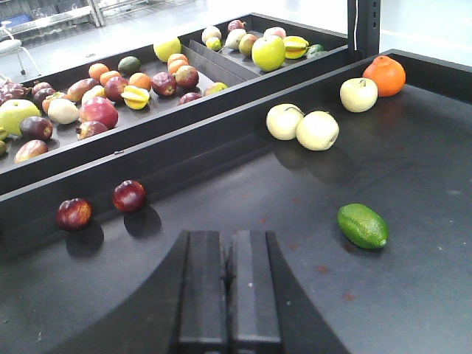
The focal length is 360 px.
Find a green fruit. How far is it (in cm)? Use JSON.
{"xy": [364, 228], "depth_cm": 52.1}
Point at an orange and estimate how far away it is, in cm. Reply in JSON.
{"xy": [384, 70], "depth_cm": 86.9}
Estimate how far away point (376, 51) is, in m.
0.982
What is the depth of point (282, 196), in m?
0.680
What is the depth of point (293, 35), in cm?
135.5
